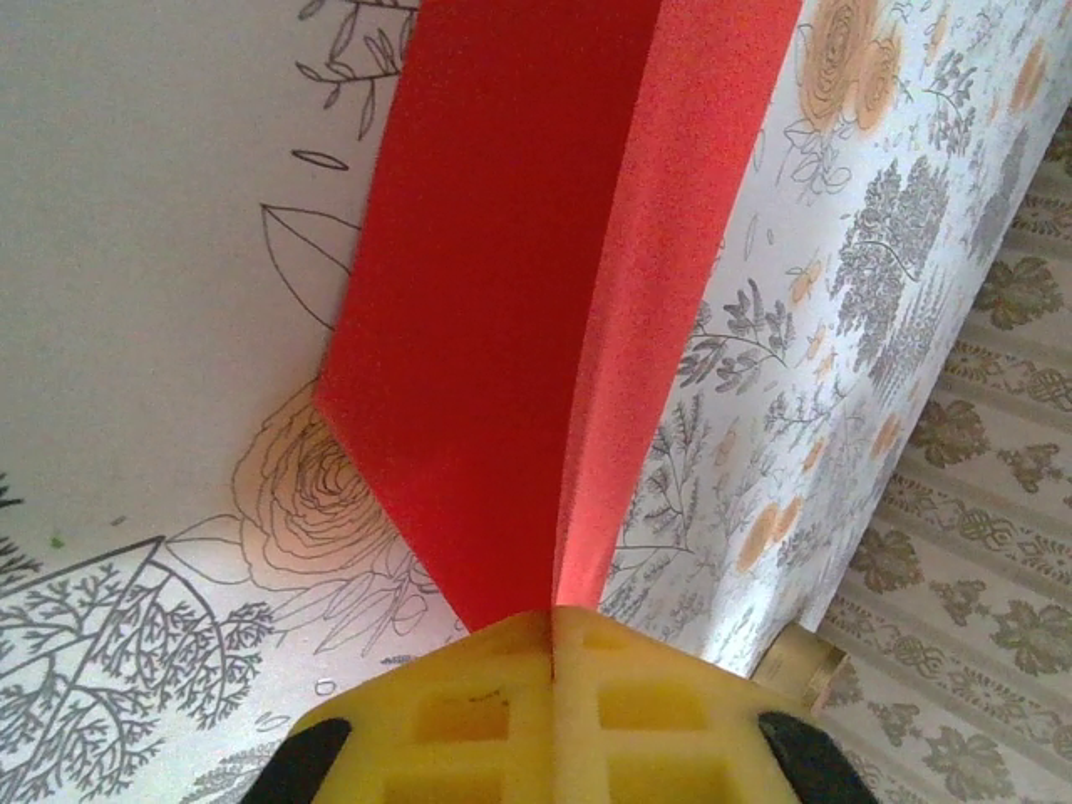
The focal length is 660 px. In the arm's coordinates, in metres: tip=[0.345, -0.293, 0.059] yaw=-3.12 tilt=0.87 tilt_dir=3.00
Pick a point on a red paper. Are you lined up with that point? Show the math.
Red paper: at (566, 143)
Going straight down, the gripper lands at: (487, 594)
Offset right in the picture: about 0.024 m
Offset up in the picture: about 0.062 m
Picture right, in the arm's axes = (cos(yaw), sin(yaw)) = (cos(-3.12), sin(-3.12)) = (-1.000, -0.022)
Picture up, in the arm's axes = (-sin(yaw), cos(yaw)) = (0.022, -1.000)
Move = offset right * picture right + offset up * picture up = 0.024 * (-1.000, -0.022) + 0.062 * (0.022, -1.000) = (-0.023, -0.063) m
Target = tip + move = (0.345, -0.293) + (-0.023, -0.063) = (0.322, -0.356) m
Length of the move = sqrt((-0.023)^2 + (-0.063)^2) = 0.067 m
Lined up (within 0.02 m)? 0.067 >= 0.02, so no
